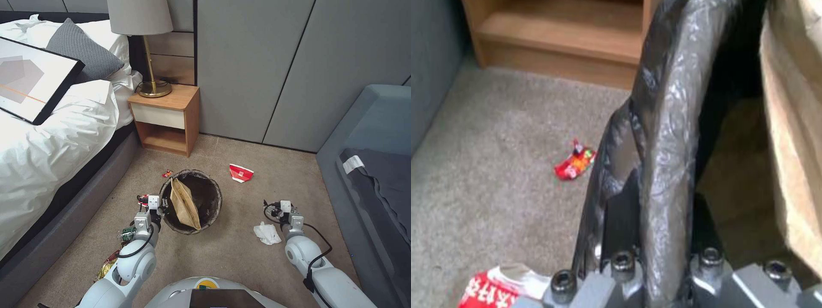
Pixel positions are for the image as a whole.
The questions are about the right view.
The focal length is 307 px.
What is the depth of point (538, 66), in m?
0.711
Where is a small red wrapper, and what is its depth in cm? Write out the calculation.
Position in the image: (575, 162)
Edge pixels: (563, 180), (586, 147)
Size in pixels = sqrt((586 - 563)^2 + (180 - 147)^2) = 40 px
Actual size ≈ 7.3 cm
Distance from the camera = focal length * actual size / size in pixels = 307 * 7.3 / 40 = 56.0 cm
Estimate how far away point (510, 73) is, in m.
0.704
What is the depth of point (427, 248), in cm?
43.5
